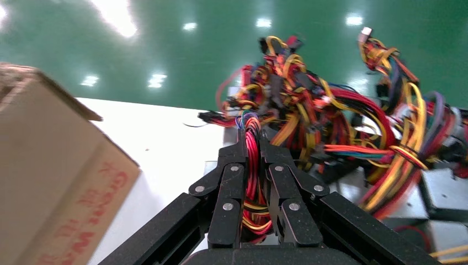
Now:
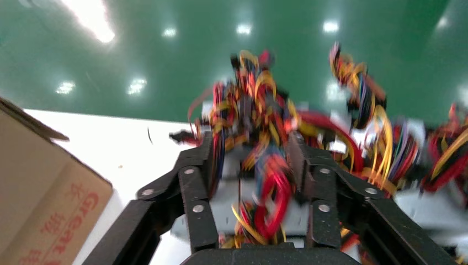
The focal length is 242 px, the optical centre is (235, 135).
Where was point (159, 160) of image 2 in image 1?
[183, 144]
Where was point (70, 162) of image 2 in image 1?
[103, 141]
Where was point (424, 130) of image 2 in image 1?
[459, 112]
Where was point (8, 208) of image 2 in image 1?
[52, 178]
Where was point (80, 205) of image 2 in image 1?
[111, 182]
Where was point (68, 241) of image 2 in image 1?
[100, 214]
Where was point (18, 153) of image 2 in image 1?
[61, 129]
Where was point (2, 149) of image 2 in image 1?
[48, 123]
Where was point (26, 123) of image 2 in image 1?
[67, 101]
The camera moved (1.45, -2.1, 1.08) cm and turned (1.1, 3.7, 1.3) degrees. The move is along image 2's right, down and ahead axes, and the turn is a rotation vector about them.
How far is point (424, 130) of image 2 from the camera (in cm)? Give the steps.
Same point in image 1: (459, 112)
Lens distortion: small
Corrected for the turn = (459, 112) rotated by (-1.1, -3.7, -1.3) degrees = (431, 113)
Shift in y = 113 - 130 = -17 px
Pixels from centre = 113 - 135 = -22 px
Depth = (focal length · move down - pixels from centre · move ahead) / shift = (242 · (-2.1) - (-22) · 1.08) / (-17) = (-508.2 - (-23.76)) / (-17) = -484.44 / (-17) = 28.5 cm
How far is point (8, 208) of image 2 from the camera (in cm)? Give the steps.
Same point in image 1: (52, 178)
Lens distortion: small
Corrected for the turn = (52, 178) rotated by (-1.1, -3.7, -1.3) degrees = (27, 190)
Shift in x = 27 - 8 = 19 px
Pixels from centre = 27 - 235 = -208 px
Depth = (focal length · move right - pixels from centre · move ahead) / shift = (242 · 1.45 - (-208) · 1.08) / 19 = (350.9 - (-224.64)) / 19 = 575.54 / 19 = 30.3 cm
